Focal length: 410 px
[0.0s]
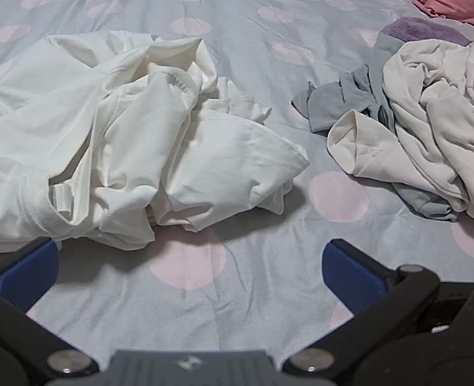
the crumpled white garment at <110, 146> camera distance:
0.35 m
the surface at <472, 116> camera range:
0.42 m
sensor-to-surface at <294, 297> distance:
0.36 m
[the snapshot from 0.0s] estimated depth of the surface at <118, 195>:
0.32 m
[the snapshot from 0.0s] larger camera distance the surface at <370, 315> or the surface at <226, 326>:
the surface at <226, 326>
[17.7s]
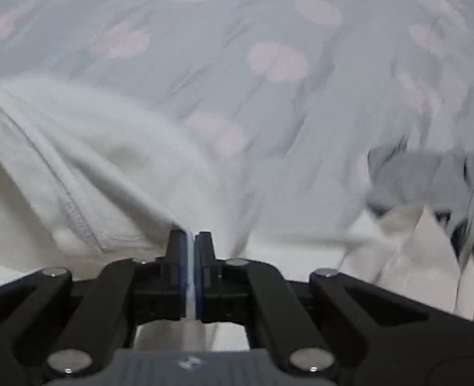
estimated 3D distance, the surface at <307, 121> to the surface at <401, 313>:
0.33 m
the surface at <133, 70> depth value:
0.40 m
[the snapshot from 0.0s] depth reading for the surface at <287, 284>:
0.37 m
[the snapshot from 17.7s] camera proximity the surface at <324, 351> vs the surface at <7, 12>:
the surface at <324, 351>
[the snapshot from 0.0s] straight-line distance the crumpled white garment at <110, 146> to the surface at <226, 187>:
0.11 m
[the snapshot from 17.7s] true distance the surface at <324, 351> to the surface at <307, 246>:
0.22 m
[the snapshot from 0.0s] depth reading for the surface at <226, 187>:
0.36 m
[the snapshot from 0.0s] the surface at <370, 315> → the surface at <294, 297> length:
0.29 m
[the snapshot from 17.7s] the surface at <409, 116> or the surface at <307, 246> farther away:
the surface at <409, 116>
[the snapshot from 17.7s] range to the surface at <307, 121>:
0.39 m
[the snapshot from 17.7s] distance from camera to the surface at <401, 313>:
0.08 m
